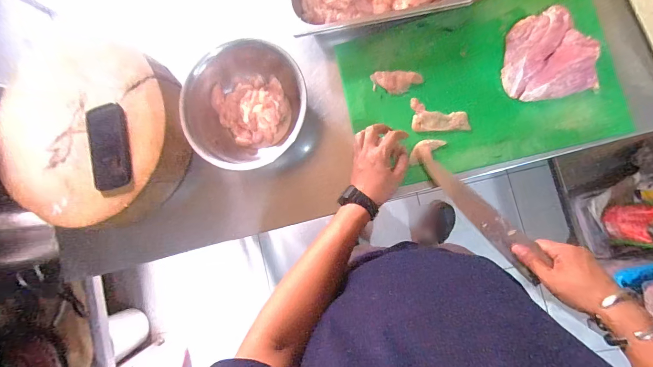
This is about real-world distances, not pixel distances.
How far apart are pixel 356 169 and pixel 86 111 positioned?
530mm

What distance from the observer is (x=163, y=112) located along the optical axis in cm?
58.3

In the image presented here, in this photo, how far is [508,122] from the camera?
53.3 centimetres

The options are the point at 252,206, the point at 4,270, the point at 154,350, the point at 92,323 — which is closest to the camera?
the point at 252,206

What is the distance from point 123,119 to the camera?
1.922 feet

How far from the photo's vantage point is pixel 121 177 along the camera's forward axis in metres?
0.574

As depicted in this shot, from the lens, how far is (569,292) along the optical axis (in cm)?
42.3

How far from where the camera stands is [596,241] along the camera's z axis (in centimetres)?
108.1

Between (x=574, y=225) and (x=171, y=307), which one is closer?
(x=574, y=225)

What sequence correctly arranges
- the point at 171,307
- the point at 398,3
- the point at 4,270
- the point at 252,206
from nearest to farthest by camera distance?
the point at 398,3 < the point at 252,206 < the point at 4,270 < the point at 171,307

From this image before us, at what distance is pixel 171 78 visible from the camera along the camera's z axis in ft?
2.059

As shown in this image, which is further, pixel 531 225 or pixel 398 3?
pixel 531 225

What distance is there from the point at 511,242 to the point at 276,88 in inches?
19.64

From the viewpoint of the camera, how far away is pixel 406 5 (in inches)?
22.13

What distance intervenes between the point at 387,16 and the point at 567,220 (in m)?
1.176

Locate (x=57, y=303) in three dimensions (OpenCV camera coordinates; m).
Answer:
(-1.076, 0.478, 1.218)

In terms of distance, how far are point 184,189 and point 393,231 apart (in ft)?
3.342

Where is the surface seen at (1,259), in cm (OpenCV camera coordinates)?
(-108.7, 25.4, 101.7)

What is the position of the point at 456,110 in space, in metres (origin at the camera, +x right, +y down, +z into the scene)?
(0.239, -0.136, 0.561)

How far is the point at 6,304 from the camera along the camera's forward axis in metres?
1.064

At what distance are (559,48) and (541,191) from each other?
3.277 feet

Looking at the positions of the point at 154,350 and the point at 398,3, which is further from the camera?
the point at 154,350

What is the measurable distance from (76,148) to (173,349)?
126.4 cm
